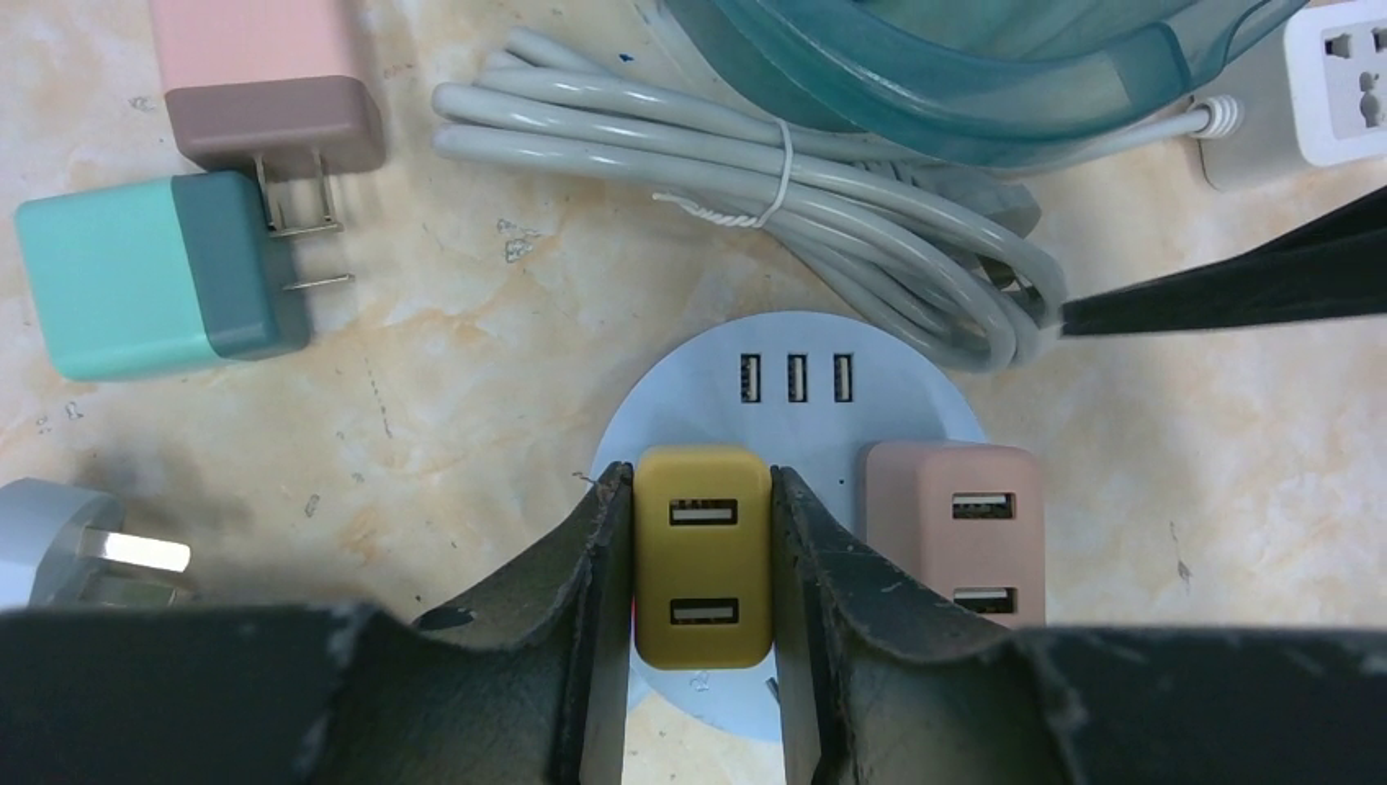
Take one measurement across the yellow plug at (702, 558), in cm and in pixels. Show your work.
Actual size ≈ 3.9 cm
Edges: (701, 446), (703, 667)
Size in the image = √((703 - 701)² + (667 - 446)²) = 221 px
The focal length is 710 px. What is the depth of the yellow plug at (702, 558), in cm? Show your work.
Depth = focal length · actual size / size in the image = 710 · 3.9 / 221 = 12.5 cm
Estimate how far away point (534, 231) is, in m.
0.195
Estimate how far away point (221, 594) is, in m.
0.177
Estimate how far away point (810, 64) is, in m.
0.126
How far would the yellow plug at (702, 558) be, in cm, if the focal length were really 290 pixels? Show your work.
Depth = focal length · actual size / size in the image = 290 · 3.9 / 221 = 5.1 cm
